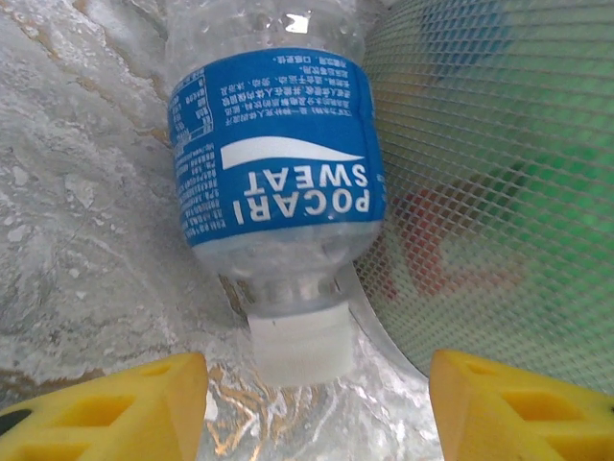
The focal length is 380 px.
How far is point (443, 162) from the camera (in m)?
0.110
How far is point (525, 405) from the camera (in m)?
0.070
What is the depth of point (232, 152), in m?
0.092
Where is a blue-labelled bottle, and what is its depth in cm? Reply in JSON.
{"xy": [280, 173], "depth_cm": 9.1}
